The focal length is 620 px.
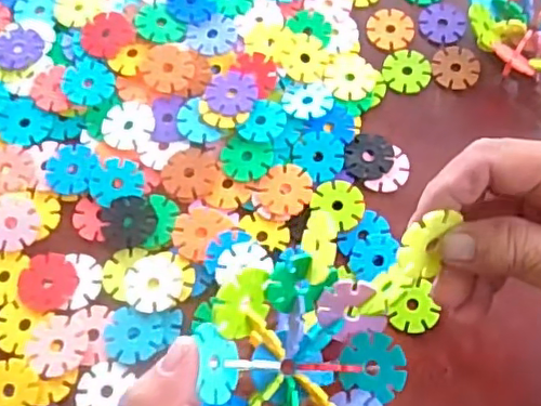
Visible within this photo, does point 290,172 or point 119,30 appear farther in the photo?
point 119,30

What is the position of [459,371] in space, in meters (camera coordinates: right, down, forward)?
(0.106, 0.094, 0.331)

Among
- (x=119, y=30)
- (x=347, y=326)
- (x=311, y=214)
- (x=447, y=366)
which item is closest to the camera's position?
(x=347, y=326)

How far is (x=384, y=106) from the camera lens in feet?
1.288

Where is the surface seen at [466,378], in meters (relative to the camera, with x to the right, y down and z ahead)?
(0.109, 0.097, 0.330)

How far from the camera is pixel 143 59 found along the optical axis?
410 millimetres

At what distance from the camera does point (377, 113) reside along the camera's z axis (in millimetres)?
391

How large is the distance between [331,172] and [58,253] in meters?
0.164

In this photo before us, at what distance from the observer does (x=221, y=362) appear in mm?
261

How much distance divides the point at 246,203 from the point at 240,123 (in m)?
0.049

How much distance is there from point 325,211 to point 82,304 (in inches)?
5.76

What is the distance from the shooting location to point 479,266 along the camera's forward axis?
228 mm

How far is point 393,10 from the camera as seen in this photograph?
41.5cm

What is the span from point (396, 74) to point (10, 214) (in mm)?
249

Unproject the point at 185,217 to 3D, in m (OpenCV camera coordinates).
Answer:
(-0.047, 0.008, 0.375)

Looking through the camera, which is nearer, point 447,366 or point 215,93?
point 447,366

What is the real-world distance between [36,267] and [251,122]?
0.149 metres

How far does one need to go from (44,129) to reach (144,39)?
83mm

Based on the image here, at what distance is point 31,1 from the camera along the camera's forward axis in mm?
441

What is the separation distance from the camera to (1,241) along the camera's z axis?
383mm

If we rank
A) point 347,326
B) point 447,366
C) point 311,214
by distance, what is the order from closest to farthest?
point 347,326 < point 447,366 < point 311,214

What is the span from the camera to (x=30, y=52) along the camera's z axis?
0.420 metres

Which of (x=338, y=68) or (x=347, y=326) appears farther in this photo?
(x=338, y=68)
